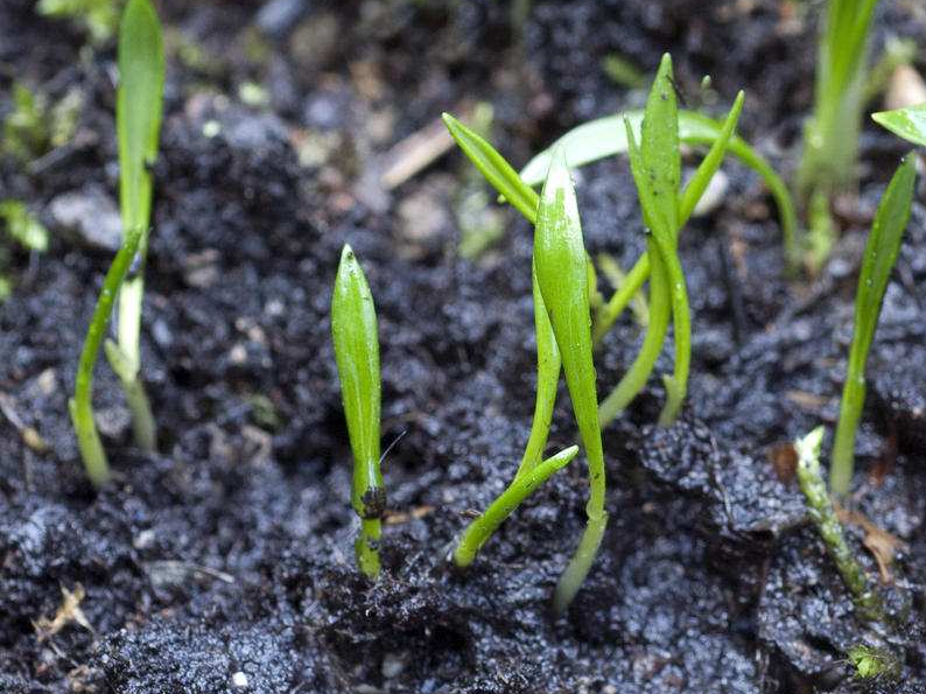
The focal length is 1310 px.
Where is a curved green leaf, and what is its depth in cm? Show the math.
Location: (870, 313)
Endpoints: (835, 495), (907, 154)
Size in pixels = sqrt((907 - 835)**2 + (495 - 154)**2) = 349 px
Physical size ~ 3.4 cm
Depth = focal length * physical size / size in pixels = 1310 * 3.4 / 349 = 12.8 cm
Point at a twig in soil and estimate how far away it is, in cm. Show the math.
Location: (832, 523)
Endpoints: (799, 439), (871, 616)
Size in pixels = sqrt((871 - 799)**2 + (616 - 439)**2) = 191 px
Physical size ~ 1.9 cm
Depth = focal length * physical size / size in pixels = 1310 * 1.9 / 191 = 13.0 cm
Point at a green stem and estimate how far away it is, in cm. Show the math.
Location: (88, 363)
Endpoints: (90, 482), (132, 230)
Size in pixels = sqrt((132 - 90)**2 + (482 - 230)**2) = 255 px
Physical size ~ 2.6 cm
Depth = focal length * physical size / size in pixels = 1310 * 2.6 / 255 = 13.4 cm
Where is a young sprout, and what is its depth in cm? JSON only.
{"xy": [137, 189], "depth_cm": 14.4}
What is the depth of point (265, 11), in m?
0.19
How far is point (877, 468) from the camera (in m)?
0.14
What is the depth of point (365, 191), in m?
0.17
